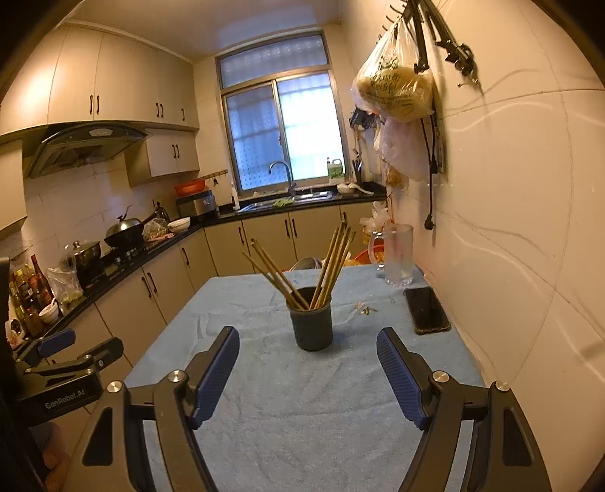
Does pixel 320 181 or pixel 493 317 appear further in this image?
pixel 320 181

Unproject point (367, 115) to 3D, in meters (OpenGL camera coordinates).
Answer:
(0.410, 1.020, -1.285)

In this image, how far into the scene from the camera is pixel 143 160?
1.33m

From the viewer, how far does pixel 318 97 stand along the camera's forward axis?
5.847ft

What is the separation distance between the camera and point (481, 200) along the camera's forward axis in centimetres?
40.6

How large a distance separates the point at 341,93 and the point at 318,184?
93.3cm

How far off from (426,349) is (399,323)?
0.09 meters

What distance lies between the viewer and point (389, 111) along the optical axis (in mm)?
546

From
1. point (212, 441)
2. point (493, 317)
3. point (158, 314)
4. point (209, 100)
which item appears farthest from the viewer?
point (209, 100)

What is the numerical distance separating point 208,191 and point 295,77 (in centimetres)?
140.0

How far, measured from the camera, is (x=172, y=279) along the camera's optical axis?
1.34m

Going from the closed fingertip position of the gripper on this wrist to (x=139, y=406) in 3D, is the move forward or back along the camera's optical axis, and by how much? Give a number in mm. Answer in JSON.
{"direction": "back", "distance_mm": 69}

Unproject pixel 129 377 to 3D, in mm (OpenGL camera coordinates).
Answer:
(-396, -247, -364)

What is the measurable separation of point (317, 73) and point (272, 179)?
1.20 meters

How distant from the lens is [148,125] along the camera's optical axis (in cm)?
121.3

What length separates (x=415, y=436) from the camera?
0.22m

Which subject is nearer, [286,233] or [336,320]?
[336,320]

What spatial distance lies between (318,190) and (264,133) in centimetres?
81.6

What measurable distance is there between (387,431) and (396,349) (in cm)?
24.4

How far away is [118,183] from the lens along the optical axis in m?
1.32

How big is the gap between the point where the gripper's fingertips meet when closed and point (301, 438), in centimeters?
23.6

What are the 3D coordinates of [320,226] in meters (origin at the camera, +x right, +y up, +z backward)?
(0.103, 0.287, -1.635)

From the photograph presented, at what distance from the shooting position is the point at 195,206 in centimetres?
161.7

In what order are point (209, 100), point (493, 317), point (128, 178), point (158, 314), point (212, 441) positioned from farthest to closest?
point (209, 100) → point (128, 178) → point (158, 314) → point (493, 317) → point (212, 441)

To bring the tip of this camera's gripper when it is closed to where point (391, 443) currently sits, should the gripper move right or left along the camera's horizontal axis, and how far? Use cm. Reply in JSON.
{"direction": "right", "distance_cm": 11.1}

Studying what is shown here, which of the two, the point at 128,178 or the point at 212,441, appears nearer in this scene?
the point at 212,441

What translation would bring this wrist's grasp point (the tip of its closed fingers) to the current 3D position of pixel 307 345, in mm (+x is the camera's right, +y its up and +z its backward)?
(1, -108, -288)
